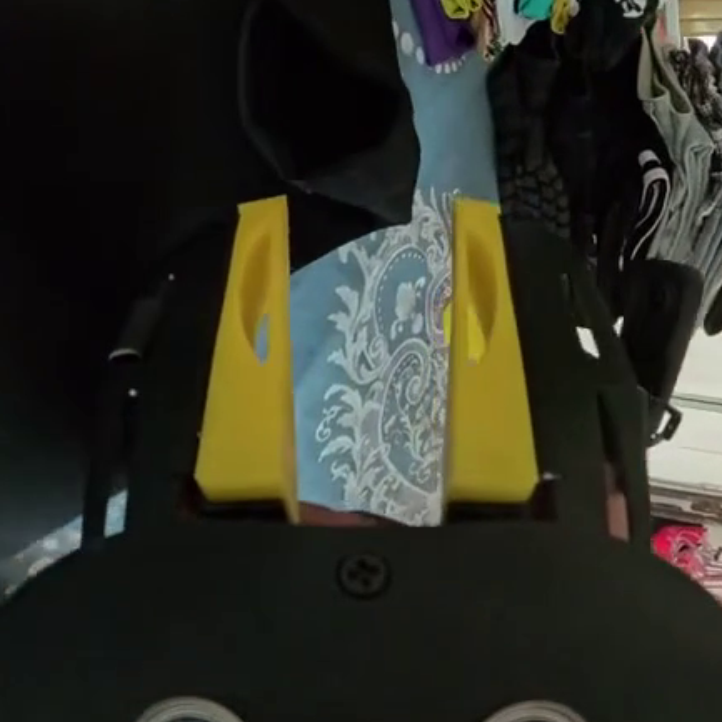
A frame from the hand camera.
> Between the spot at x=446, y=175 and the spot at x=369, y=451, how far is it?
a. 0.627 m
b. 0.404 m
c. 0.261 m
c
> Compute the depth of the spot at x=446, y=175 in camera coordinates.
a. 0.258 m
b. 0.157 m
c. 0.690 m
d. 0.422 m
d
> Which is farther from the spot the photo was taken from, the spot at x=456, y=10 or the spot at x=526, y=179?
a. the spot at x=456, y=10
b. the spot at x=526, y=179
b
